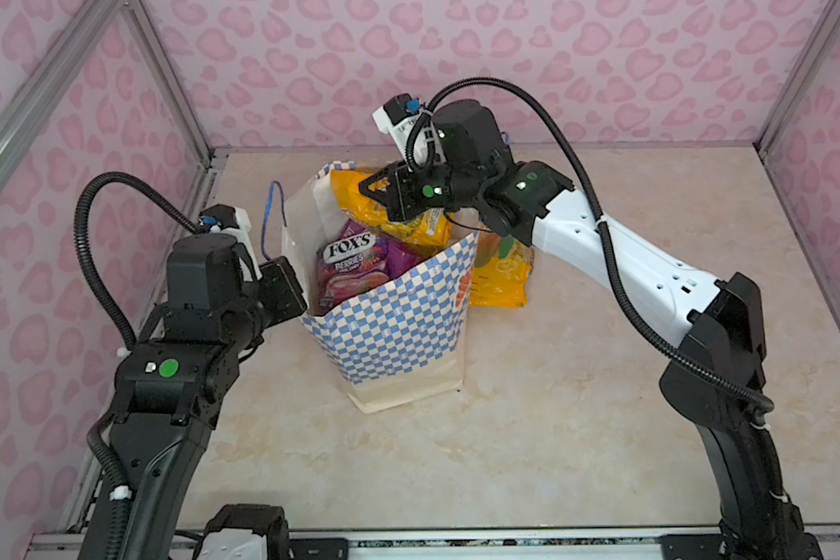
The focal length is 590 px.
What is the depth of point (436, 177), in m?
0.696
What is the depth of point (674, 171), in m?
1.206
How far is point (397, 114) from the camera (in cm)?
70.7
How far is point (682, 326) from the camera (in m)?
0.521
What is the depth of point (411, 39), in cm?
107.1
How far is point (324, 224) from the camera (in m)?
0.940
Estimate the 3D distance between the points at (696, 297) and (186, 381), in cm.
44.0
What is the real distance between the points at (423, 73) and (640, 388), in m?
0.673
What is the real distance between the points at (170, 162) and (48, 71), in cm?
38.8
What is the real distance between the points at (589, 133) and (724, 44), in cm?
30.3
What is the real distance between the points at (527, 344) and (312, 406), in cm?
34.8
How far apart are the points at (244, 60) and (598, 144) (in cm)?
72.7
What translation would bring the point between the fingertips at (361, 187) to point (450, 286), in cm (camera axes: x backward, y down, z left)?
2.1, 12.9, -12.0
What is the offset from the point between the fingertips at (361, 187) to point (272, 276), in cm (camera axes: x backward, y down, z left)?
14.7, 9.9, 7.3
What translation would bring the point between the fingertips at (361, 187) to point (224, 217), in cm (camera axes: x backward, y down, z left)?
14.8, 3.5, 12.5
